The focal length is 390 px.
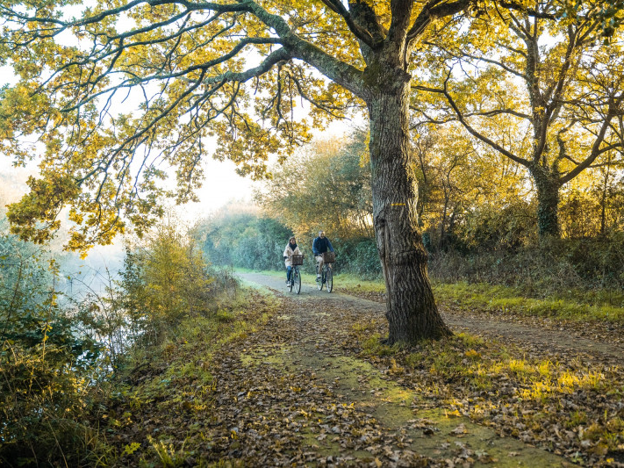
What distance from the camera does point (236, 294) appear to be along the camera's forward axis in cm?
1618

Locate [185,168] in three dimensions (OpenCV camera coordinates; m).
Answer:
(-3.94, -2.05, 12.10)

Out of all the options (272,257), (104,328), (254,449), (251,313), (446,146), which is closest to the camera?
(254,449)

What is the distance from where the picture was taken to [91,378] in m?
5.48

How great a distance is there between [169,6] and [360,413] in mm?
11358

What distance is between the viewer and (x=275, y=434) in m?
4.26

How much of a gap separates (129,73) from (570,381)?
983 cm

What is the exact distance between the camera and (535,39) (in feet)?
44.6

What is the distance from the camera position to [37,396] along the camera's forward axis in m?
3.98

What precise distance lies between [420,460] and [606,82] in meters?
11.8

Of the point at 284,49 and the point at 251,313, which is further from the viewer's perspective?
the point at 251,313

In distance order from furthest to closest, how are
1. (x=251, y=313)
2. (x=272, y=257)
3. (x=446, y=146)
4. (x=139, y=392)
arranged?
(x=272, y=257) > (x=446, y=146) > (x=251, y=313) > (x=139, y=392)

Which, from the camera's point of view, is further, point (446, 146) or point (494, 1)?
point (446, 146)

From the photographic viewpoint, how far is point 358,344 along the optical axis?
303 inches

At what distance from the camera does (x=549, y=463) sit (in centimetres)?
325

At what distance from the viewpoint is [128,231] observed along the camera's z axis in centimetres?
1215

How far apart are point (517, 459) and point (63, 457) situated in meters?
4.16

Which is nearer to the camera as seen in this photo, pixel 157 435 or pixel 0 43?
pixel 157 435

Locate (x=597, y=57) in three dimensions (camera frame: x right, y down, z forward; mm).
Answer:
(8169, -5053, 11073)

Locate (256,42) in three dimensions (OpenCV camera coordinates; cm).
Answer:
(-118, -408, 826)

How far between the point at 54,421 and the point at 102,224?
6642 millimetres

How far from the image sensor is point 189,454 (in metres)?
3.92

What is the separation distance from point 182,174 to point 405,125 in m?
7.68
